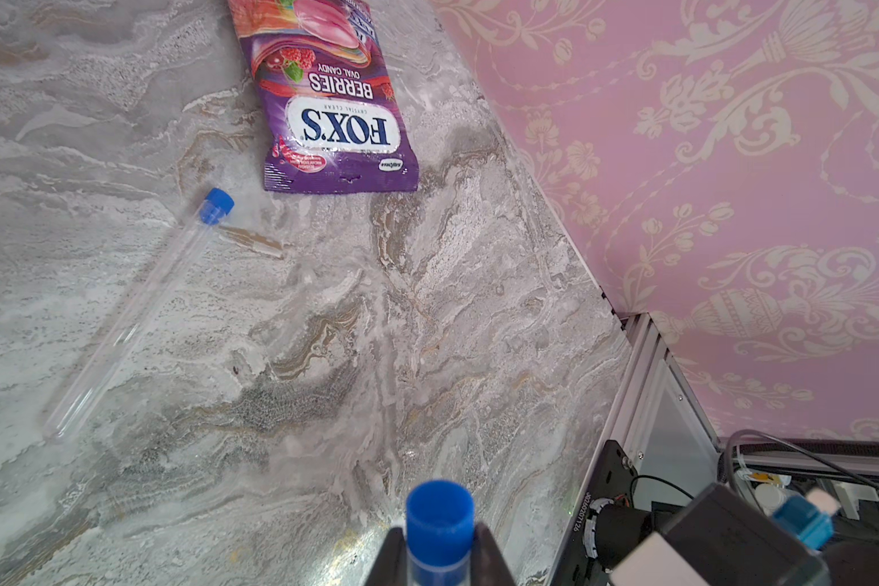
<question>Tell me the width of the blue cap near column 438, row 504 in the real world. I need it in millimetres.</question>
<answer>15 mm</answer>
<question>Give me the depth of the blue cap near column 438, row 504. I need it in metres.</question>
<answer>0.086 m</answer>
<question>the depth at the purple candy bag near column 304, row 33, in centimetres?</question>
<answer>27.9 cm</answer>
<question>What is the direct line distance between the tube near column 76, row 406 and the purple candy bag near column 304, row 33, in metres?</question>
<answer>0.269 m</answer>
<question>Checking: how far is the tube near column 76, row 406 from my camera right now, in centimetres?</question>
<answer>20.7 cm</answer>
